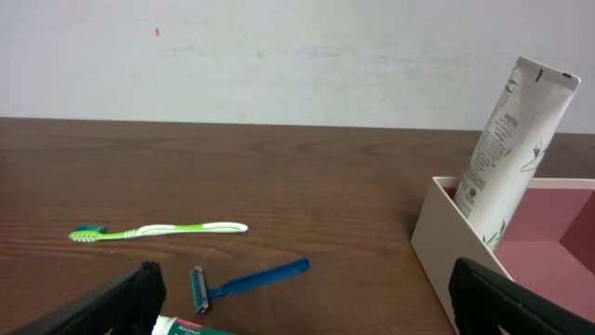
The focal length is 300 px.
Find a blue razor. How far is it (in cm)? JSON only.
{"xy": [238, 285], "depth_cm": 28.8}
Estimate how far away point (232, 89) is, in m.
0.580
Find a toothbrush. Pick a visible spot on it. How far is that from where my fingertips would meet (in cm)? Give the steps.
Where the fingertips would meet: pixel (297, 275), depth ≈ 9.5 cm
Toothbrush: pixel (89, 233), depth ≈ 33.0 cm
Forward = object depth - fingertip depth = 33.0 - 9.5 = 23.5 cm
Right of the fingertips ≈ -23.1 cm
Down from the fingertips ≈ 3.8 cm
Straight-line distance = √(forward² + right² + down²) = √(23.5² + (-23.1)² + 3.8²) = 33.2 cm
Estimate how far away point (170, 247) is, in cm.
32.4
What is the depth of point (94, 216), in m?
0.358
